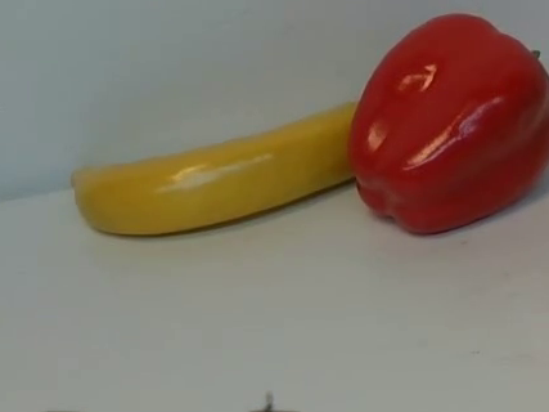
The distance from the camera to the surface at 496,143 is 47.2 cm.
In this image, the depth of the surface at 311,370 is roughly 44.2 cm.
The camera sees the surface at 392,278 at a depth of 48.1 cm.
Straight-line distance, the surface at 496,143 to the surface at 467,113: 1.7 cm.
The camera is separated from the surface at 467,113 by 46.9 cm.
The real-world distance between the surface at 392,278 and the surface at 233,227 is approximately 8.5 cm.
